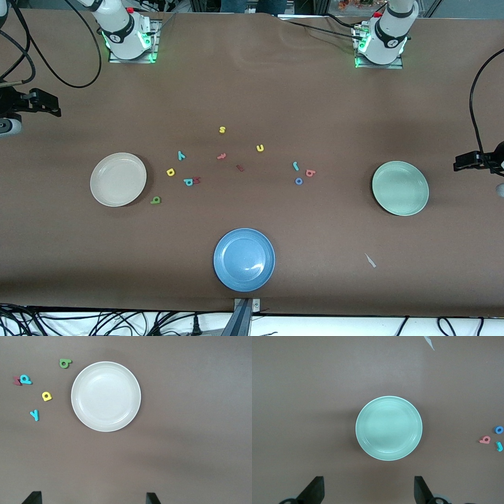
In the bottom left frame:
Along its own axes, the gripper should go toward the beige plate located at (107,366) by 1.3 cm right and 20.0 cm up.
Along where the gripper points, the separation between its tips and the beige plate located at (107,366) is 35.0 cm.
